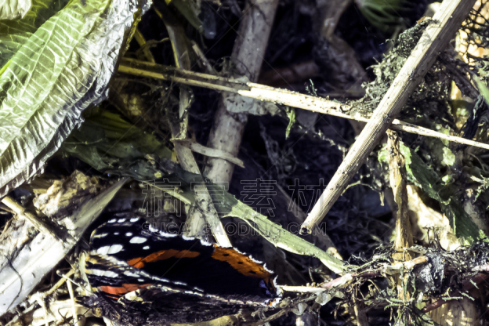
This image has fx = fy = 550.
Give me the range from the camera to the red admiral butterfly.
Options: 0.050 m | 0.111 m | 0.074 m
0.111 m
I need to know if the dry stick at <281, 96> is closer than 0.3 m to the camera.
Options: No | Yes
Yes
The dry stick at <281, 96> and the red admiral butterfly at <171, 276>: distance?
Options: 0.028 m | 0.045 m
0.045 m
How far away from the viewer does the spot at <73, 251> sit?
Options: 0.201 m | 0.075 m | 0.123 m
0.123 m
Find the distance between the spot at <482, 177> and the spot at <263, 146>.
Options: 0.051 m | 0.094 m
0.051 m
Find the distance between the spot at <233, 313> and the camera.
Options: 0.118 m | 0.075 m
0.118 m
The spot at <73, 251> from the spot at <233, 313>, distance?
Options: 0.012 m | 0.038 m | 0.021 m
0.038 m
